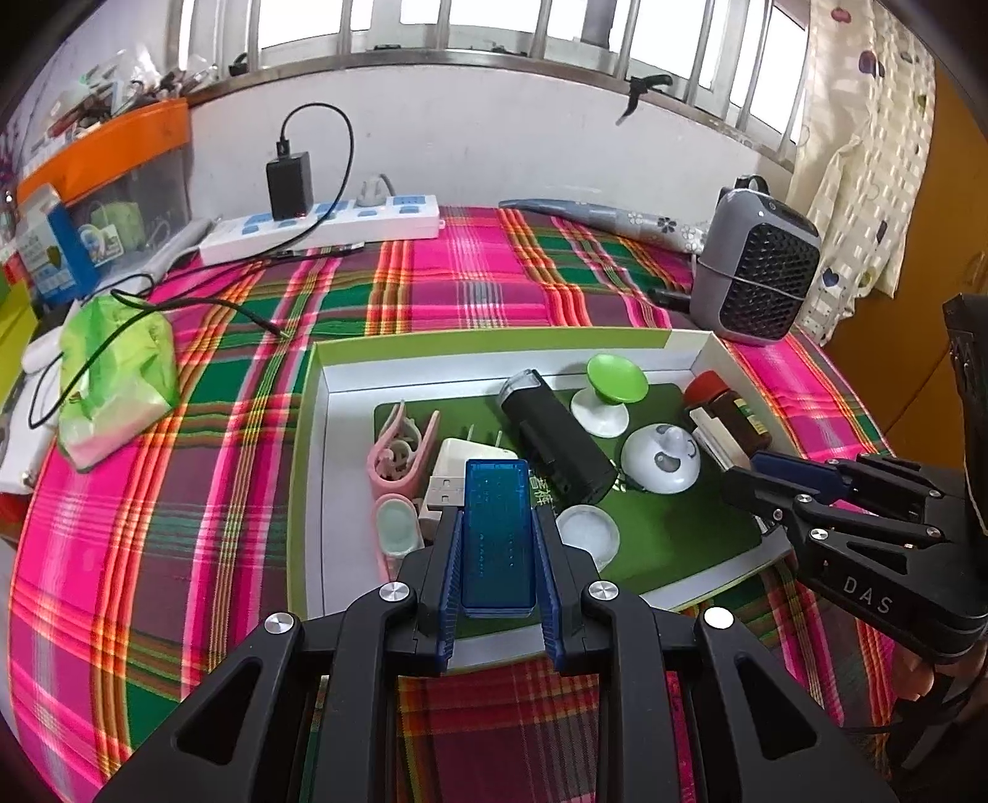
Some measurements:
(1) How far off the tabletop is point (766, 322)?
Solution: 3.3 centimeters
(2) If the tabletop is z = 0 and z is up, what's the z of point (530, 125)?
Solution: 10.4 centimeters
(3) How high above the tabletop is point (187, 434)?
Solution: 0.0 centimeters
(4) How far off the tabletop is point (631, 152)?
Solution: 9.2 centimeters
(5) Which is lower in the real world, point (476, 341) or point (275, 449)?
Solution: point (275, 449)
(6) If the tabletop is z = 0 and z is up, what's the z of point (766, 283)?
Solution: 6.6 centimeters
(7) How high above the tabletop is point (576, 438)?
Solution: 2.8 centimeters
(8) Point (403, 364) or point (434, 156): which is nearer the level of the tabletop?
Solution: point (403, 364)
